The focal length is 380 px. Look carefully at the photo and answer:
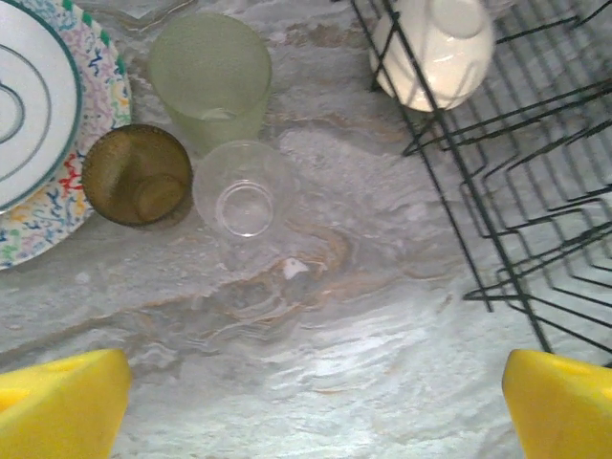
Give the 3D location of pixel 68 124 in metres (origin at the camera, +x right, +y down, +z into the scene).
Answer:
(-0.198, -0.086, 0.304)

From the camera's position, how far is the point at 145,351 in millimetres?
312

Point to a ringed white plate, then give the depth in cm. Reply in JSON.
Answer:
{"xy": [29, 96], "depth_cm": 31.1}

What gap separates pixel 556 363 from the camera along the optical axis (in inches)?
3.14

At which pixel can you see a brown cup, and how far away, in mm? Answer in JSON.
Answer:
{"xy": [137, 174], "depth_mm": 320}

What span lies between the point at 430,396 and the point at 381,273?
12.0 centimetres

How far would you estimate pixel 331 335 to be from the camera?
1.106 ft

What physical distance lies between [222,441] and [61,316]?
0.554 feet

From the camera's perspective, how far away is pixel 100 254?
320mm

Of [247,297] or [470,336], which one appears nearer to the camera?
[247,297]

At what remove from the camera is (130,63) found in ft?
1.157

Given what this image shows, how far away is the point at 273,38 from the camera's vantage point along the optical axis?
0.379 metres

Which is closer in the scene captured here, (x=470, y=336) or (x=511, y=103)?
(x=470, y=336)

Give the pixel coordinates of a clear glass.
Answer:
(244, 191)

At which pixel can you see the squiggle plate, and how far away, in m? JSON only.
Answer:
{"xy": [100, 86], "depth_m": 0.326}

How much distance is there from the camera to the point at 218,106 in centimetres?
24.0

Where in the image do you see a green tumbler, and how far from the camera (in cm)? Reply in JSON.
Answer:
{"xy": [211, 77], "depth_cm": 24.2}

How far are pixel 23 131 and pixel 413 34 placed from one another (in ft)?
1.095

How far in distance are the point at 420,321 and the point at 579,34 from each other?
0.390 m

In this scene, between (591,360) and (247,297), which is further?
(591,360)

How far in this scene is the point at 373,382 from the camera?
1.101 feet

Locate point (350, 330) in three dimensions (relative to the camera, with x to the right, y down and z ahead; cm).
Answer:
(3.6, 9.1, 34.0)
